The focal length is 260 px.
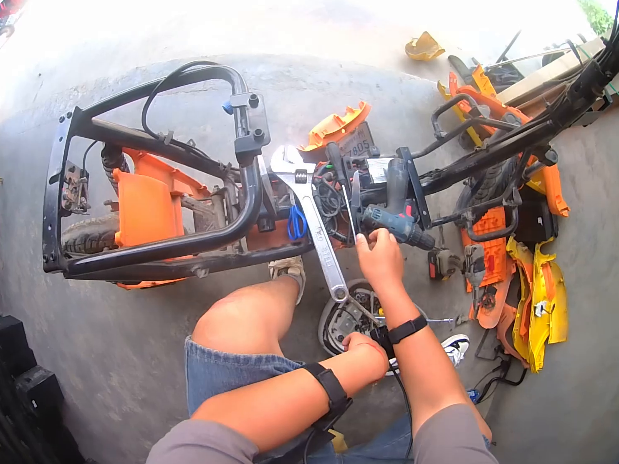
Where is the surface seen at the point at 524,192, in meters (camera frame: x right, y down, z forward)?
(0.867, -0.153, 0.760)

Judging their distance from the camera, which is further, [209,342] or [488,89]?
[488,89]

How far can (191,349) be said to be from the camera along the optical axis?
0.277 metres

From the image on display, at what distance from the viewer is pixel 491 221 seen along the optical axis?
932 mm

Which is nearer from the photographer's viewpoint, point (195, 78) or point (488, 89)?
point (195, 78)

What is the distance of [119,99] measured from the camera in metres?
0.223

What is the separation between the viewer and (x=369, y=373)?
30.3cm

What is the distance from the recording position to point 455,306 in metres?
0.948

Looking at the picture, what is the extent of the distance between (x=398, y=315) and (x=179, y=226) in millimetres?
483

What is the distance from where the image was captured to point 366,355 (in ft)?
1.056

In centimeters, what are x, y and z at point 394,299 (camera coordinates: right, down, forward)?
(14.8, 11.9, 42.1)

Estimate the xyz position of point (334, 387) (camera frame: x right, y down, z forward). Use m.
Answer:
(0.031, 0.191, 0.274)

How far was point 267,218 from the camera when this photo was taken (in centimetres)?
53.4

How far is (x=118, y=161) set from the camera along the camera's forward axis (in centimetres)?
32.7

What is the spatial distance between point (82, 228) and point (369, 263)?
577mm

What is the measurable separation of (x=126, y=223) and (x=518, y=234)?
131.0 cm

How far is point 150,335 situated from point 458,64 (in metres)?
2.182

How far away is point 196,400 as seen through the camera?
0.270 m

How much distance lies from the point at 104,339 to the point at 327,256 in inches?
35.46

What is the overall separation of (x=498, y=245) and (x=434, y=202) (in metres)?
0.407
